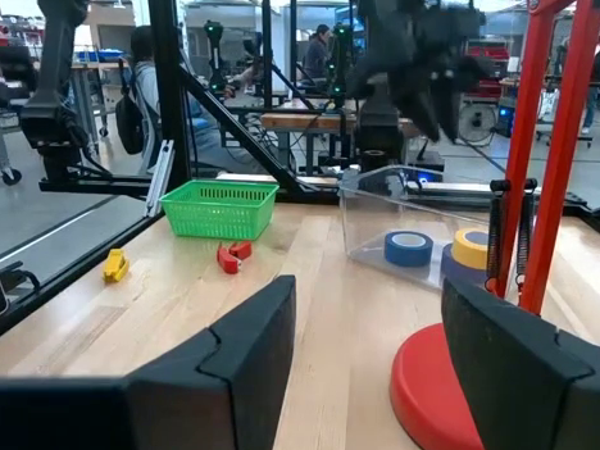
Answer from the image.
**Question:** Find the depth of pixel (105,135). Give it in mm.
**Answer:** Approximately 3845 mm.

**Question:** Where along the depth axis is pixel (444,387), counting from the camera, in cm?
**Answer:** The camera is 28.7 cm from pixel (444,387).

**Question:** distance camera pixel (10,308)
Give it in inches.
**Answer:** Estimated at 16.9 in.

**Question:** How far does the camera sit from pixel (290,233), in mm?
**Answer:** That's 627 mm.

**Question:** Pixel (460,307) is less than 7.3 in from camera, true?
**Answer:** yes

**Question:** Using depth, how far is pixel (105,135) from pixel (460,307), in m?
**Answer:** I get 4.226 m.

